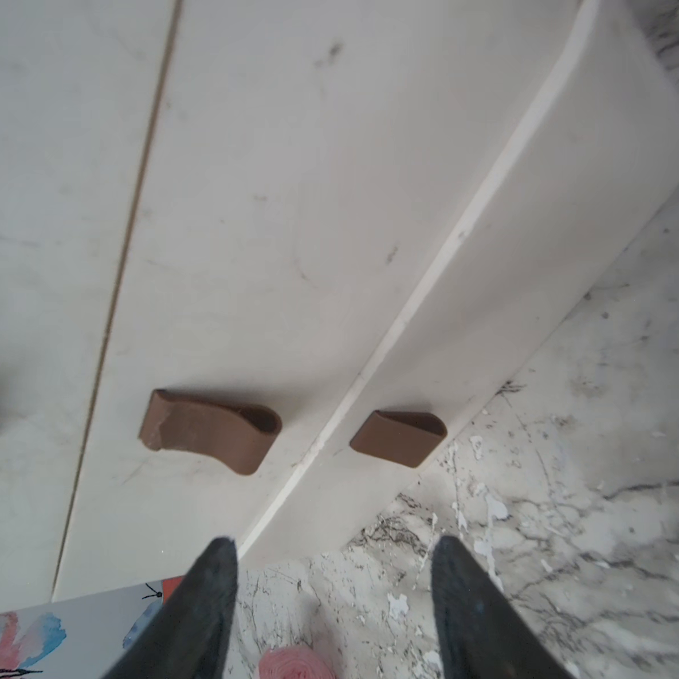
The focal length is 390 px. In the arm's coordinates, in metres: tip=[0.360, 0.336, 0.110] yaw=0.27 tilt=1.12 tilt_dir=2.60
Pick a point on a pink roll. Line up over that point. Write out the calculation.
Pink roll: at (294, 664)
Where the gripper would land: (538, 522)
Gap right in the image ≈ -0.149 m
Gap up in the image ≈ -0.096 m
Image right, in the arm's axes = (cos(yaw), sin(yaw)) = (cos(0.27), sin(0.27)) = (0.964, 0.267)
Image up, in the arm's axes = (-sin(yaw), cos(yaw)) = (-0.267, 0.964)
Move = gap right · image right + gap up · image up = -0.149 · (0.964, 0.267) + (-0.096) · (-0.267, 0.964) = (-0.118, -0.132) m
New position = tip + move = (0.360, 0.336) + (-0.118, -0.132) = (0.242, 0.204) m
Length of the move = √((-0.118)² + (-0.132)²) = 0.177 m
Lined up already (within 0.02 m)? 0.177 ≥ 0.02, so no
